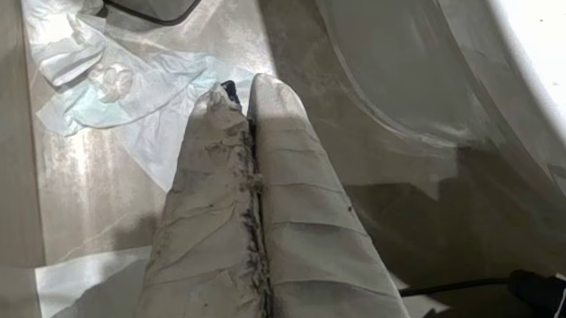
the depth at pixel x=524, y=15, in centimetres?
25.6
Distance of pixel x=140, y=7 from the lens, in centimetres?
60.8
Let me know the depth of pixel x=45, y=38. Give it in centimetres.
60.6
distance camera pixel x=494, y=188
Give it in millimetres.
643
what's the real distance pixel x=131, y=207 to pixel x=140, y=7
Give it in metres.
0.215
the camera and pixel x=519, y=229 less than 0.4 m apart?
No
